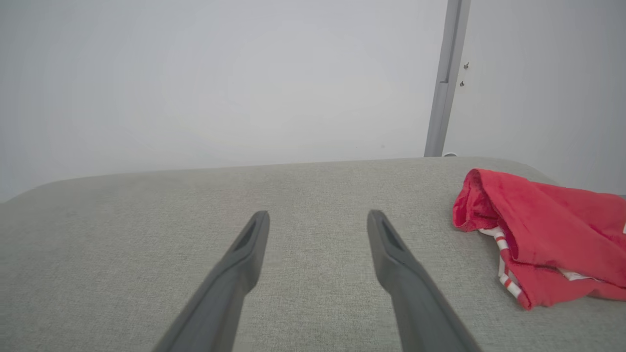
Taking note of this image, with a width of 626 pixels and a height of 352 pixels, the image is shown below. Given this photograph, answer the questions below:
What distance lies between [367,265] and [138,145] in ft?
2.311

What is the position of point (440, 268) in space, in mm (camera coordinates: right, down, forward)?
(127, 92, 237)

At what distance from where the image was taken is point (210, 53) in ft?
1.788

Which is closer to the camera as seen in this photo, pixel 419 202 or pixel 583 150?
pixel 419 202

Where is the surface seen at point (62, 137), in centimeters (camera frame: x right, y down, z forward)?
(-70.9, -10.8, 65.9)

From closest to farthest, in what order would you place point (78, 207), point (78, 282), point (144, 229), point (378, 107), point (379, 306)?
point (379, 306), point (78, 282), point (144, 229), point (78, 207), point (378, 107)

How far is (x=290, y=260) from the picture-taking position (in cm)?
26.0

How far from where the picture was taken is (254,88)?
584mm

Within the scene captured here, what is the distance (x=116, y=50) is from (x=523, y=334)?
2.732 ft

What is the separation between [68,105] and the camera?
61.4cm

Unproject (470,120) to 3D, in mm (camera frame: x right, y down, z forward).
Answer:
(440, -154, 665)

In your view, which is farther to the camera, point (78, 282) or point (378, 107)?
point (378, 107)

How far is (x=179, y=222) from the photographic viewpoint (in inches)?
13.15

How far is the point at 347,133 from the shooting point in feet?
2.068

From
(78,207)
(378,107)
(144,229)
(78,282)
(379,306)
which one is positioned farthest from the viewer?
(378,107)

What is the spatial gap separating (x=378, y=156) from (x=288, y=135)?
249mm

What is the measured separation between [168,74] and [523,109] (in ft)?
3.051

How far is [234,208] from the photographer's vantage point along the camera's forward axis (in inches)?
13.68

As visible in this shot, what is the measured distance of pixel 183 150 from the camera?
671 mm

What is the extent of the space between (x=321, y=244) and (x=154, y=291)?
0.181 meters

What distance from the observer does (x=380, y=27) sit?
1.679ft

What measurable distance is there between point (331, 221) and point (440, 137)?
525 millimetres

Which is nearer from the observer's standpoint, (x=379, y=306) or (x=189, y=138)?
(x=379, y=306)
